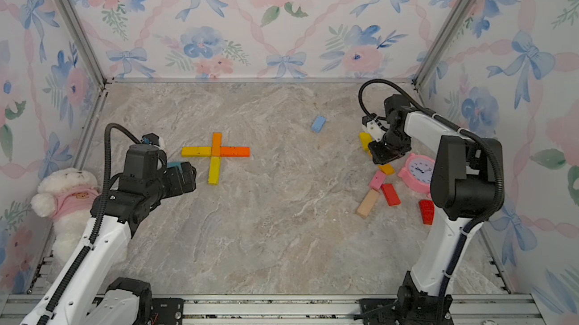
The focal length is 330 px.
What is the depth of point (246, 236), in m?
0.87
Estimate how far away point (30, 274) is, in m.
0.85
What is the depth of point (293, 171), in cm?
99.8
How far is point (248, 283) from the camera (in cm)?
80.6
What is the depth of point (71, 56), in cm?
107.2
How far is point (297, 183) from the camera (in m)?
0.97
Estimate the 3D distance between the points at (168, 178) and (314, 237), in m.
0.42
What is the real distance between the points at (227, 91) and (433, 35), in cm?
71.3
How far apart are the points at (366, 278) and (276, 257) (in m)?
0.22
